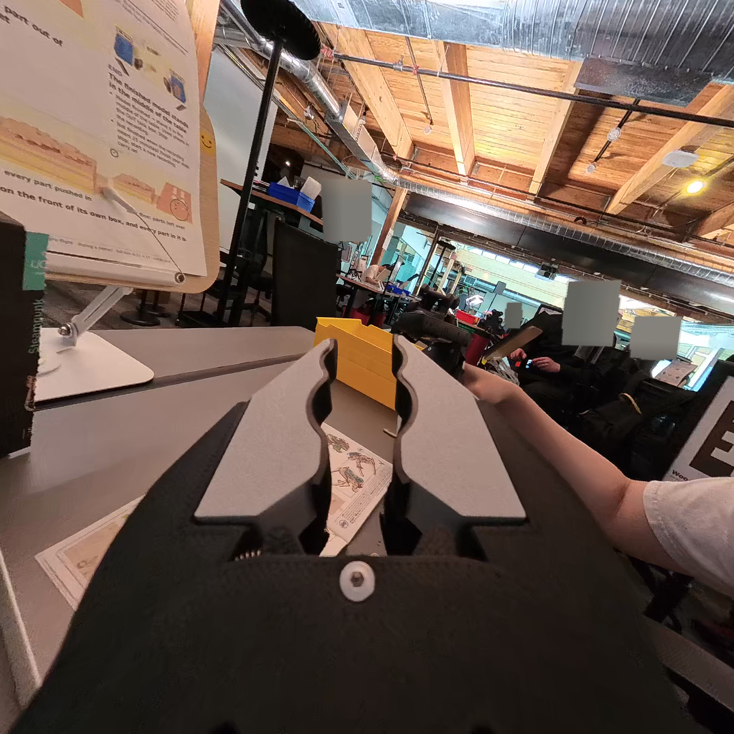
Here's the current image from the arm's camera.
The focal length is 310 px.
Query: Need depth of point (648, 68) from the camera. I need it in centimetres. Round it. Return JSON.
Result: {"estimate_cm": 183}
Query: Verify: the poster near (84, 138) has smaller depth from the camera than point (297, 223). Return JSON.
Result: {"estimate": true}
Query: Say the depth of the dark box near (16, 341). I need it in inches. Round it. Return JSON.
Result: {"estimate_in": 8}
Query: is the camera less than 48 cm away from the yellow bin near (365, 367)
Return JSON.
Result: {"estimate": false}
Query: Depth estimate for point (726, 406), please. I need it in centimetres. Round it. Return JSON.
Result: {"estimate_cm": 62}
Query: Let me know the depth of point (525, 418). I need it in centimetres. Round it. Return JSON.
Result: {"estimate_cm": 46}
